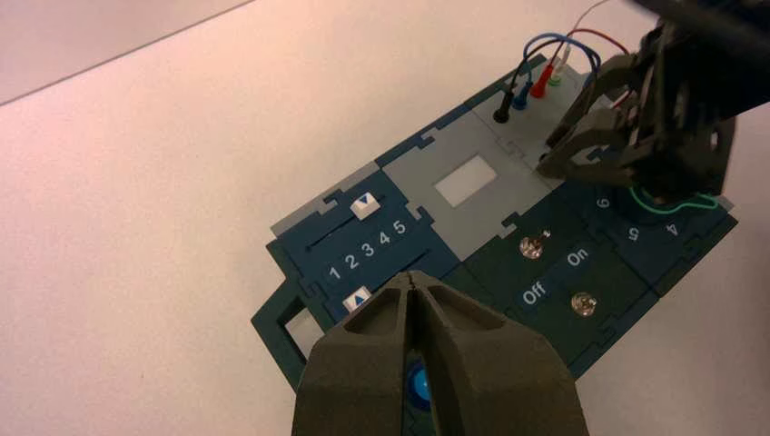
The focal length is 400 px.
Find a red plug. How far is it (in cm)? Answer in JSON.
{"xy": [538, 90], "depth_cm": 34.5}
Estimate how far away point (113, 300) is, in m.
0.34
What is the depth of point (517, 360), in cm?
7.5
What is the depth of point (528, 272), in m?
0.29
